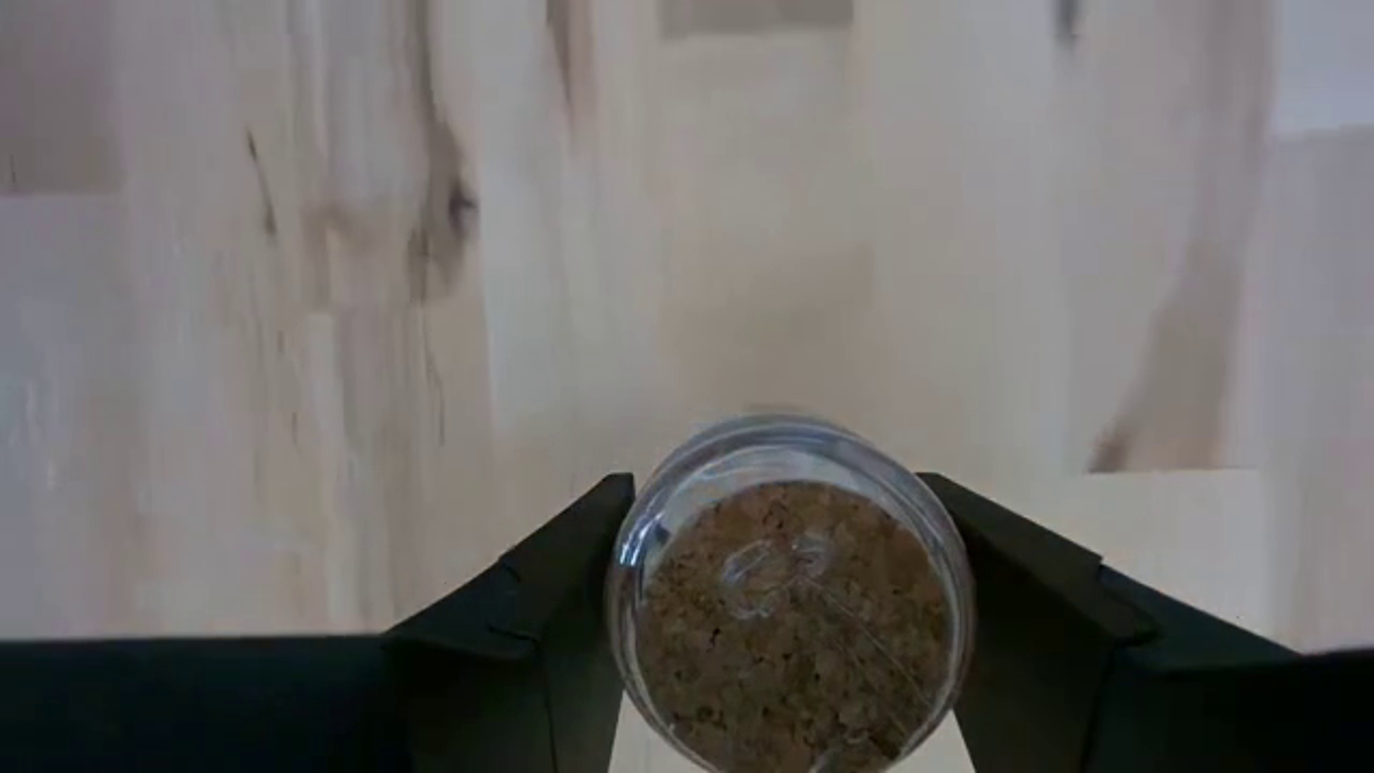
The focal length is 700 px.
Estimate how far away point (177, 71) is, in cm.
16.7
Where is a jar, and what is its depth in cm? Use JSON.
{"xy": [795, 589], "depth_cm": 7.2}
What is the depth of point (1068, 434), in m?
0.157
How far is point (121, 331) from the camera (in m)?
0.171
